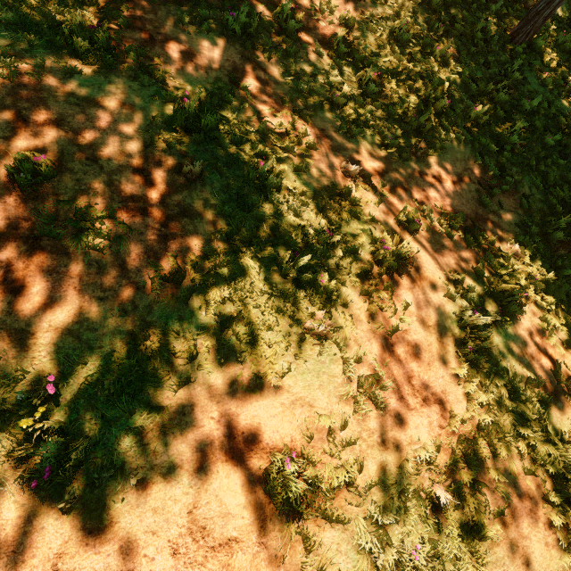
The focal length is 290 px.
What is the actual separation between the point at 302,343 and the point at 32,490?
3.04 m

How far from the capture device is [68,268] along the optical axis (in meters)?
3.39

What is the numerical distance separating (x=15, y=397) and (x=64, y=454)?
73cm

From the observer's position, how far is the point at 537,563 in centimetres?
369

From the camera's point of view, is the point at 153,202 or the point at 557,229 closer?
the point at 153,202

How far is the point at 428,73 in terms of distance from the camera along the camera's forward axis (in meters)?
7.49

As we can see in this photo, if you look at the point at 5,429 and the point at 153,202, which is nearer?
the point at 5,429

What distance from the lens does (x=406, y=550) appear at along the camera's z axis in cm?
315

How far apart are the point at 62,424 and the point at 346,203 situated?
499 cm

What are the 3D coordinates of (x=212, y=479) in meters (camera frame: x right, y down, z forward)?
(-0.76, 2.03, 2.99)

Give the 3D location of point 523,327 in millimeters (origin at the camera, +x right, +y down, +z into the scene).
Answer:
(4382, 781, 5262)

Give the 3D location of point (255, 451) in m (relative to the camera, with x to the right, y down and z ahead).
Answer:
(-0.34, 1.88, 3.22)

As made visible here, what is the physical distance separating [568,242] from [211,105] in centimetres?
889

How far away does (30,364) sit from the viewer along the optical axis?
294 centimetres

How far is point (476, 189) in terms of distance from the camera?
22.3 feet

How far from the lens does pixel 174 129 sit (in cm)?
470

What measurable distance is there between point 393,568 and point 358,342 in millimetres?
2531

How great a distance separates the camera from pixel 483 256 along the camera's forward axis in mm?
5816

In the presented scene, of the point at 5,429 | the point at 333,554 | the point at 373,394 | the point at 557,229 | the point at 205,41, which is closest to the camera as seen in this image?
the point at 5,429

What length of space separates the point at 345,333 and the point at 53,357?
11.5 ft

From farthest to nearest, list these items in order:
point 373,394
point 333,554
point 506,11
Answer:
point 506,11, point 373,394, point 333,554

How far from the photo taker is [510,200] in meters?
7.06

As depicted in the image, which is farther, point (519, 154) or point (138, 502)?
point (519, 154)
